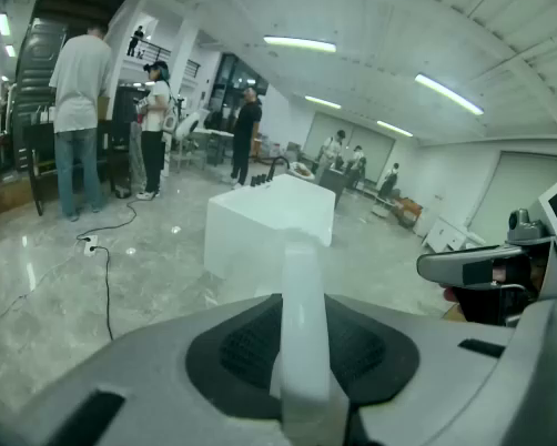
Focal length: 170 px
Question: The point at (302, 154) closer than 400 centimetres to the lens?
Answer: No

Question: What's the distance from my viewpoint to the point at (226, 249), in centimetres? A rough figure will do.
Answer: Roughly 107 centimetres

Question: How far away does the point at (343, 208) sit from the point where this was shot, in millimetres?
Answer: Roughly 3675 millimetres

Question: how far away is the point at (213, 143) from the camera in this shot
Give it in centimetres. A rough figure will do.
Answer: Roughly 360 centimetres

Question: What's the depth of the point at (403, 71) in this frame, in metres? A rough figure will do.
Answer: Roughly 1.76 metres

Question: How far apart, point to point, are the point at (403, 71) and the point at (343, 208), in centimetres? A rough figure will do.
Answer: Roughly 301 centimetres

